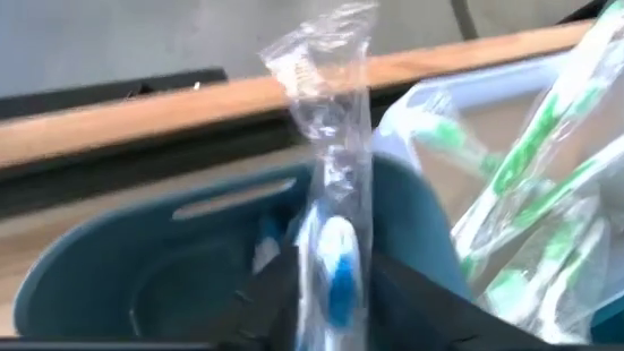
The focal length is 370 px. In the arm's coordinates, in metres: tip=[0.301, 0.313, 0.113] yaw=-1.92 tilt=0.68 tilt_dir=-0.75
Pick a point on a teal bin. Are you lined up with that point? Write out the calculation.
Teal bin: pixel (138, 275)
Spot straight below the gripper: (335, 271)
Offset right in the image ~ -0.063 m
Offset up in the image ~ 0.004 m
Image right, in the arm's axes = (cos(yaw), sin(yaw)) = (cos(-1.92), sin(-1.92)) = (-0.342, -0.940)
Image up, in the arm's axes = (-sin(yaw), cos(yaw)) = (0.940, -0.342)
Move = offset right * image right + offset up * image up = -0.063 * (-0.342, -0.940) + 0.004 * (0.940, -0.342) = (0.025, 0.058) m
Target = tip + move = (0.301, 0.313) + (0.025, 0.058) = (0.326, 0.371) m
Distance to move = sqrt(0.025**2 + 0.058**2) = 0.063 m
Lined up (within 0.02 m)? 0.063 >= 0.02, so no
